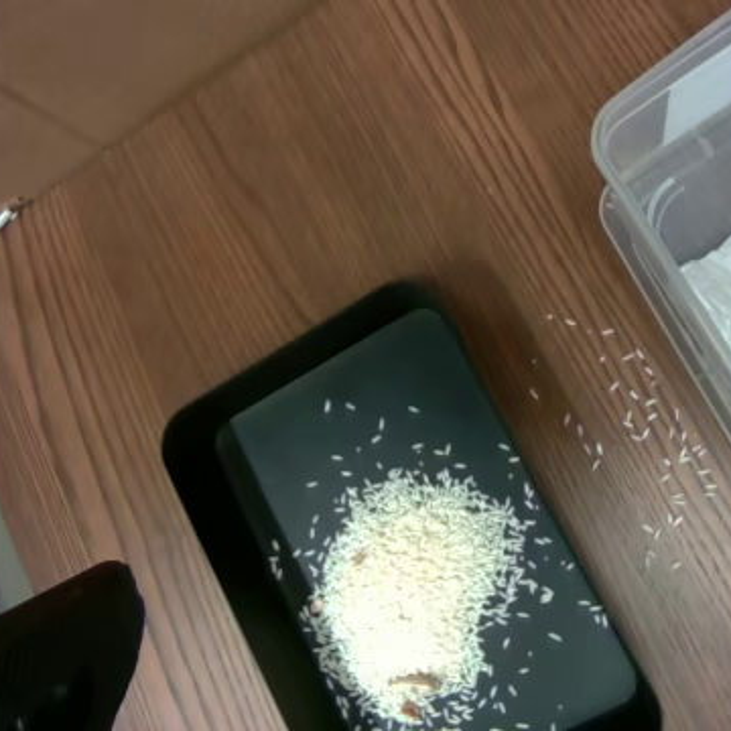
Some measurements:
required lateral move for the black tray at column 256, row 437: left
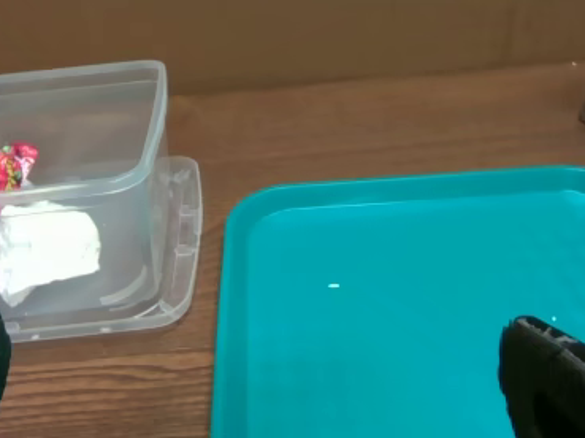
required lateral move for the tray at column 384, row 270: right
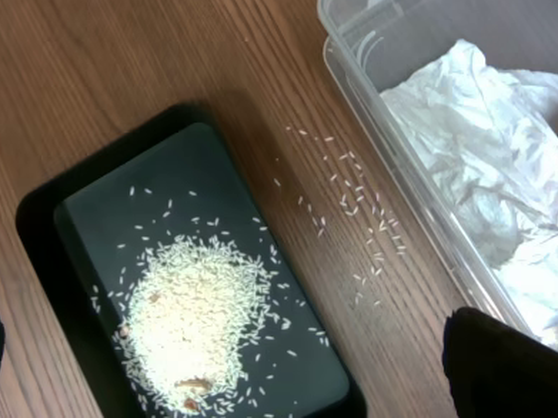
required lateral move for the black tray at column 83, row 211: left
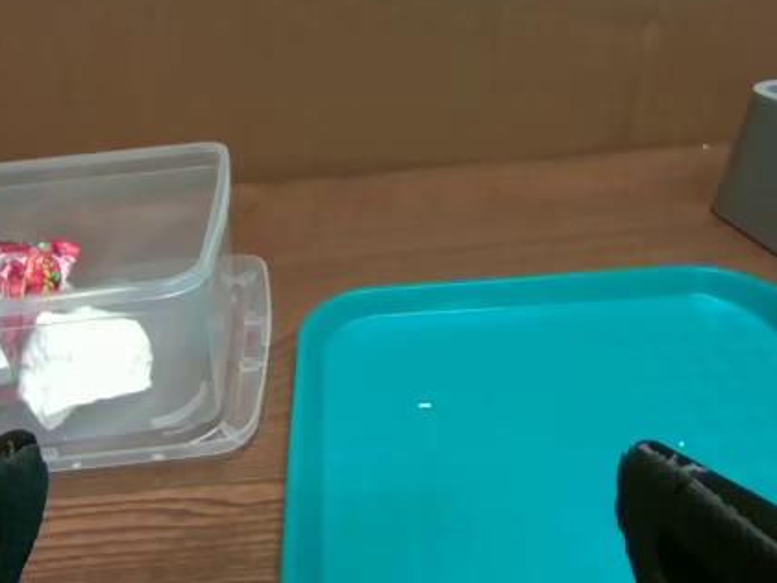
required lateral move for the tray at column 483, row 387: right
